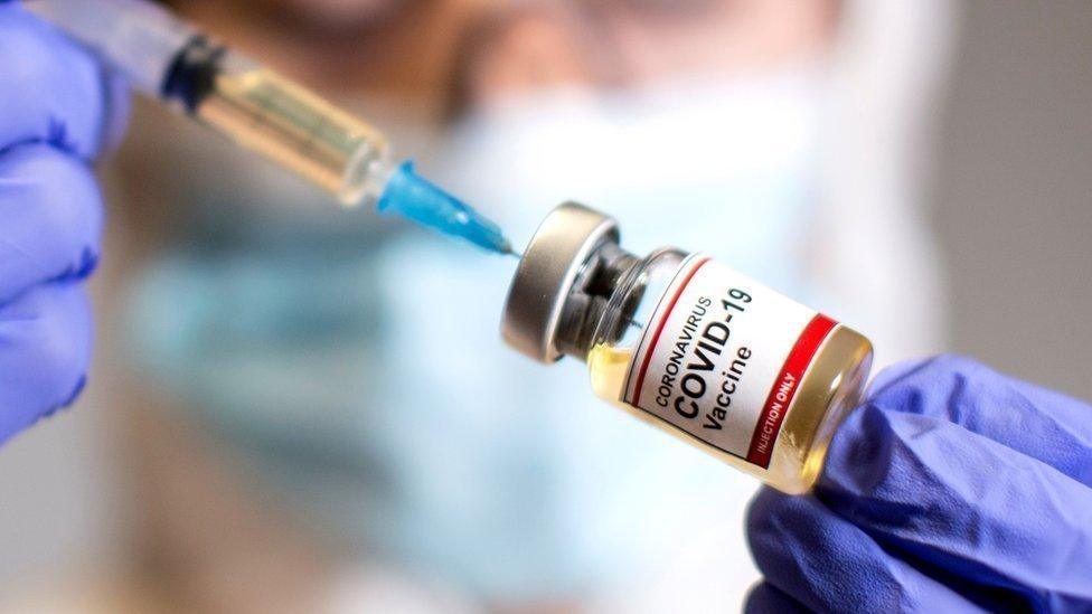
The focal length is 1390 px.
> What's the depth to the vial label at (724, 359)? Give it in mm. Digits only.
182
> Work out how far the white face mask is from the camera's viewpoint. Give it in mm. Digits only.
279
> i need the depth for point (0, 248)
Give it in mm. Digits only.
205
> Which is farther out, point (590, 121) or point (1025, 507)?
point (590, 121)
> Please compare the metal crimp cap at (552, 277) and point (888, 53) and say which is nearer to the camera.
metal crimp cap at (552, 277)
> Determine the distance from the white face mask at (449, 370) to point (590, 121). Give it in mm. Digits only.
57
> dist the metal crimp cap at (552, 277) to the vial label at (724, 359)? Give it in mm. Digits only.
28
